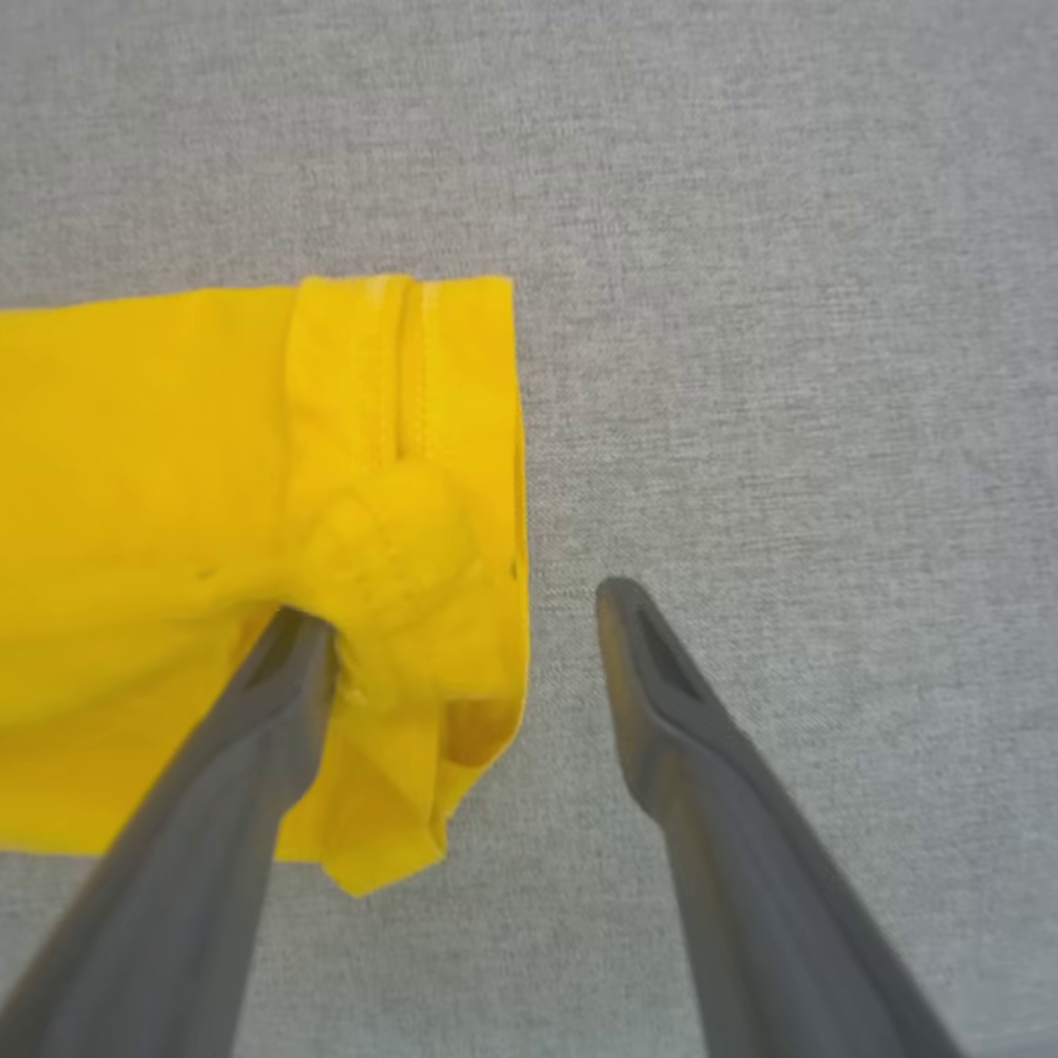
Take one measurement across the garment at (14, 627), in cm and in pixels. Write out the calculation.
Physical size: about 9.9 cm
Opposite edges: (14, 312), (14, 848)
Size in pixels = 848 - 312 = 536 px
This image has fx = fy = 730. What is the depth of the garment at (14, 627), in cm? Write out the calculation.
Depth = focal length * physical size / size in pixels = 730 * 9.9 / 536 = 13.5 cm
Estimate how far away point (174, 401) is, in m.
0.129
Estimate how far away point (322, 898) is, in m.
0.146
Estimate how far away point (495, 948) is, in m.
0.146
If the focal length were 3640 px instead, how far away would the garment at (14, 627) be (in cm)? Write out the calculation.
Depth = focal length * physical size / size in pixels = 3640 * 9.9 / 536 = 67.2 cm
